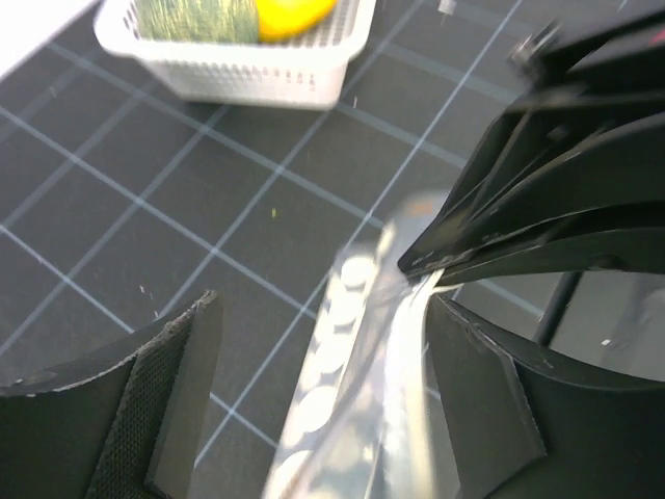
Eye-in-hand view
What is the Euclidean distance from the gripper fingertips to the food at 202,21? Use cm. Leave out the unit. 33.7
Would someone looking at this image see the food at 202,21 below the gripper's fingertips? no
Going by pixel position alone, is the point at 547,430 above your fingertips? no
